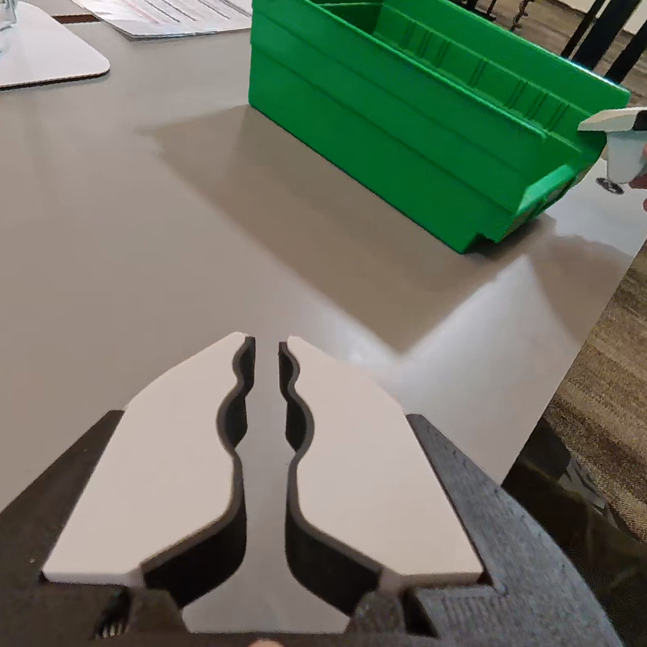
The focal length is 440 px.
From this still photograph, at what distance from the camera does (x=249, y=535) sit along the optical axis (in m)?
0.180

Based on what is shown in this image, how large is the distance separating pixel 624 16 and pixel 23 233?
1819mm

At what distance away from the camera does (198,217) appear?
1.041 ft

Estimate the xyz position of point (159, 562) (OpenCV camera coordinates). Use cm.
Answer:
(-2.5, 3.6, 5.9)

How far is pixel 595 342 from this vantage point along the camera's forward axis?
1657mm

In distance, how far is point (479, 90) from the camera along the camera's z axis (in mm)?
521

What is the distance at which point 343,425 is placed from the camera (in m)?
0.091

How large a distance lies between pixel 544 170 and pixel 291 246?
27.8 cm

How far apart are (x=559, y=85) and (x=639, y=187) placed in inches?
4.93

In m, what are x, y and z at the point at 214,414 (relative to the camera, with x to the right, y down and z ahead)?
(-0.024, 0.020, 0.090)

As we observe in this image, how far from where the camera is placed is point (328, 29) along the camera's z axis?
369mm

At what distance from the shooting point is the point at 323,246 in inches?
13.37

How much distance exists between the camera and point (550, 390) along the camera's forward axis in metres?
0.307

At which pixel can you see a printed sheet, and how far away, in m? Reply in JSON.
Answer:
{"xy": [158, 0], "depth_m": 0.583}
